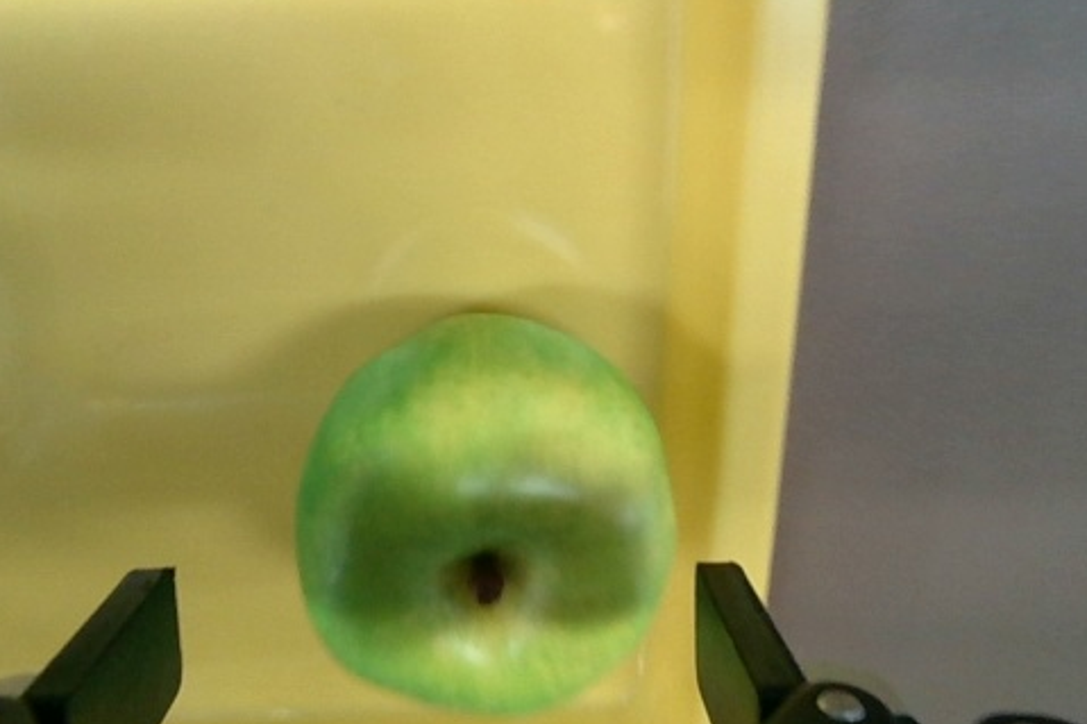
Toward the apple: must the tray at 159,112 shift left or right in the frame?
Right
To be placed on the tray at 159,112, does the apple have to go down or up in the frame?
Up
Quick one: the apple wider than 6 centimeters? Answer yes or no.
Yes
